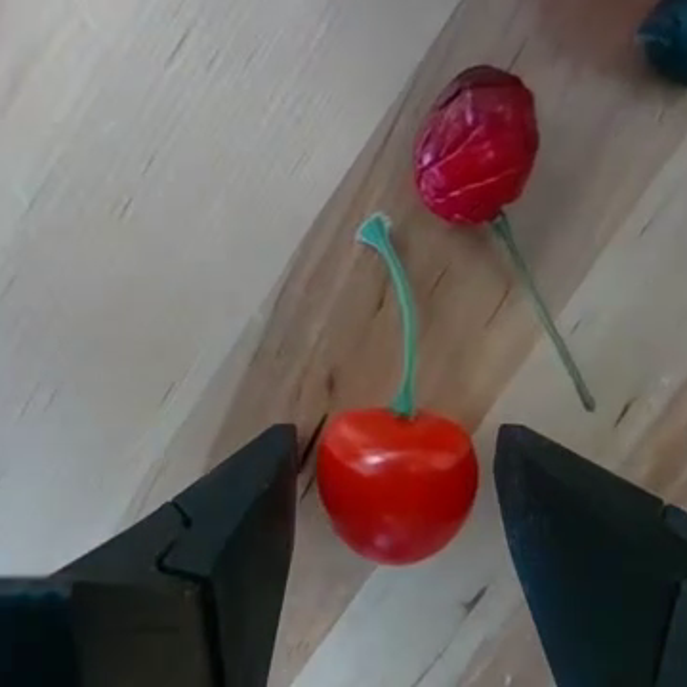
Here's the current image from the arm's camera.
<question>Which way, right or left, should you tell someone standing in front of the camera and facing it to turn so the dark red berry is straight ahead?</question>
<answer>left</answer>
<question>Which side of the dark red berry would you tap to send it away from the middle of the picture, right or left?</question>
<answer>left</answer>
